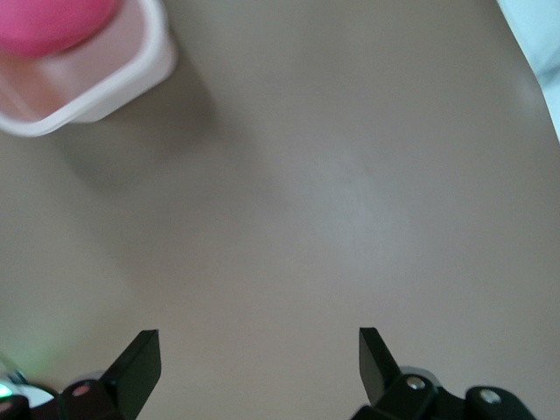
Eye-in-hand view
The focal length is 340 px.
depth at the box near (115, 83): 37.0 centimeters.
